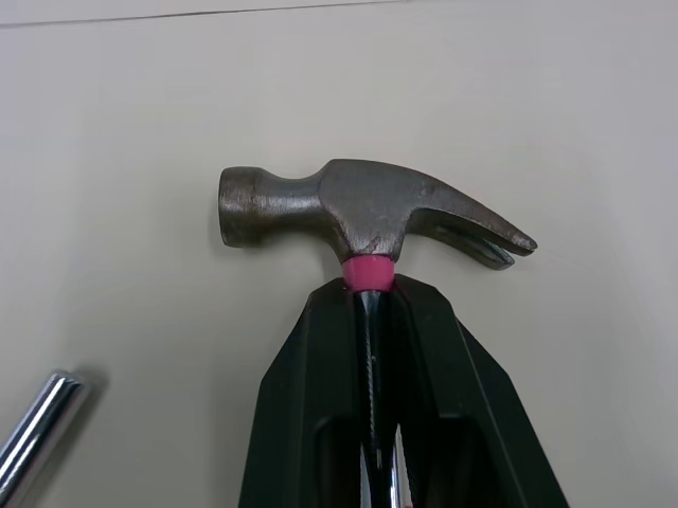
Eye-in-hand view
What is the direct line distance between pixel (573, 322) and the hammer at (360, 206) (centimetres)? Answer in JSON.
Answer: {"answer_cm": 6.3}
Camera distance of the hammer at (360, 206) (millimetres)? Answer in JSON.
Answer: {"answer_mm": 95}
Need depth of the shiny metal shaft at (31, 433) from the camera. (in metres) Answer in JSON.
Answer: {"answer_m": 0.090}
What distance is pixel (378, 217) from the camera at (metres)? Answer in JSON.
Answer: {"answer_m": 0.095}
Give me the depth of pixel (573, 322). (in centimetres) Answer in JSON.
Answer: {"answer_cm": 10.5}
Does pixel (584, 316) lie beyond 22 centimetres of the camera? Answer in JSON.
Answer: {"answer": false}
